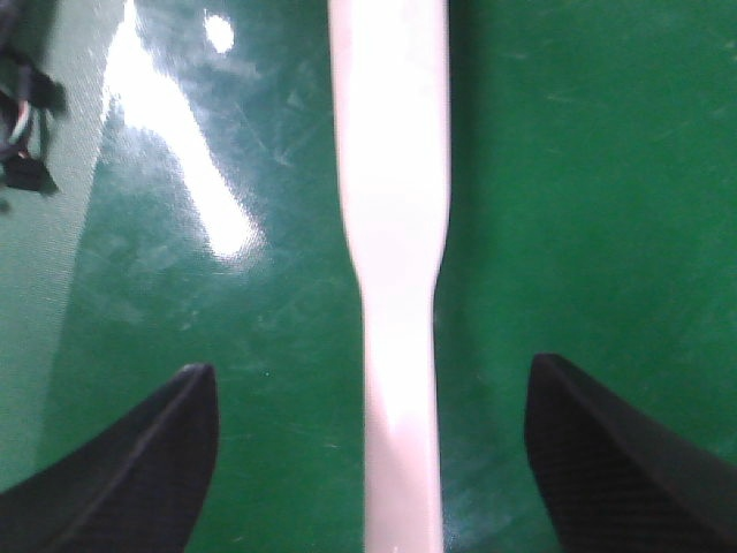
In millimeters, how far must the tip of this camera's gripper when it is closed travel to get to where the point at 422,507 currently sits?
78

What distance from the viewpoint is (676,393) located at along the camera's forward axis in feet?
0.825

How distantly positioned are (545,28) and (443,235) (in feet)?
0.375

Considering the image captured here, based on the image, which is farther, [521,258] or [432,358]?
[521,258]

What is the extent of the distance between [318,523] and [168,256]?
136 millimetres

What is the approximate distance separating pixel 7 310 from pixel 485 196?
21.4 centimetres

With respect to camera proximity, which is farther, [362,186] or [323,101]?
[323,101]

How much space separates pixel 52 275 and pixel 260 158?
0.341 ft

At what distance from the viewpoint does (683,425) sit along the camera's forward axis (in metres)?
0.252

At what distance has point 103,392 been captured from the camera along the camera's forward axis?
25.1cm

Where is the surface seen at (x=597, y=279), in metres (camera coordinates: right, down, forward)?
(0.099, 0.009, 0.248)

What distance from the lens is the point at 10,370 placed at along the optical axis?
25.0cm

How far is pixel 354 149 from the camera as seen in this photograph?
19.3 cm

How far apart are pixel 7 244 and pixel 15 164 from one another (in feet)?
0.116

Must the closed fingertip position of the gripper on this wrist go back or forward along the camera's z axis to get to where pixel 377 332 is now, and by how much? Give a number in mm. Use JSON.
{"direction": "forward", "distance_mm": 65}

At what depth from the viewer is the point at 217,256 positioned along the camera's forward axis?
0.815 ft

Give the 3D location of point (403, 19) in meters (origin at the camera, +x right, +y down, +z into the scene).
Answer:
(0.011, -0.079, 0.189)

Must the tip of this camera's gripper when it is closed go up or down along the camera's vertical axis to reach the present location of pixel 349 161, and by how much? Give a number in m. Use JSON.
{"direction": "up", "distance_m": 0.063}

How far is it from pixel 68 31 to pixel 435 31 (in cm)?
16.2

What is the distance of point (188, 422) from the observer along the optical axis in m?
0.101

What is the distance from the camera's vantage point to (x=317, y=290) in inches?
9.81

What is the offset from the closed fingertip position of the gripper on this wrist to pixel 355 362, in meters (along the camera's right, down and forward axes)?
(-0.006, 0.016, 0.130)

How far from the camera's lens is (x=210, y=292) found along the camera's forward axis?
24.9 cm

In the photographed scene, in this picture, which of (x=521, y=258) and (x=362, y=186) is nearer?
(x=362, y=186)

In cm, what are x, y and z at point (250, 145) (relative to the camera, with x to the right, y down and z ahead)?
(-5.1, -4.9, 24.7)
